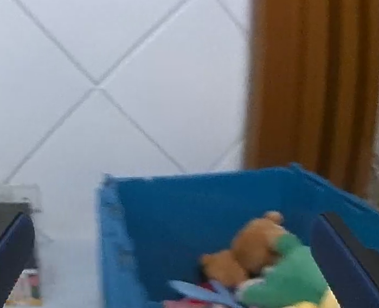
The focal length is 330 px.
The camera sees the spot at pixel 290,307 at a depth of 16in.
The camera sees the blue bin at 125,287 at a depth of 12in.
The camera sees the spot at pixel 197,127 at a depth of 38in.
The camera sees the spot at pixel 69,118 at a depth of 32in.
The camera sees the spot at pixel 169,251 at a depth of 26in.
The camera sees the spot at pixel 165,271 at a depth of 26in.
